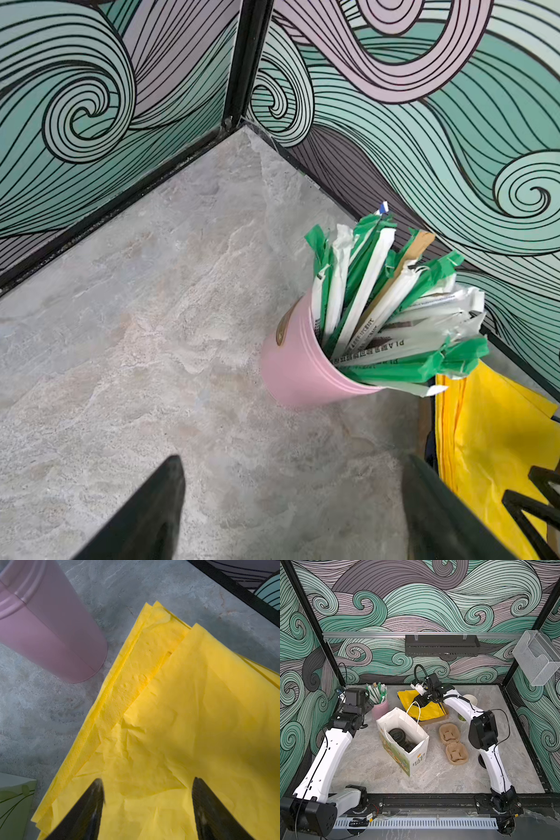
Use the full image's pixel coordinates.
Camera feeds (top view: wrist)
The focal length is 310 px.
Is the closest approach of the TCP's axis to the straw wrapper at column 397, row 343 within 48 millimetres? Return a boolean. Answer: false
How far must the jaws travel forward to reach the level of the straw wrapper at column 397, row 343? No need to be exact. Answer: Something like 0.16 metres.
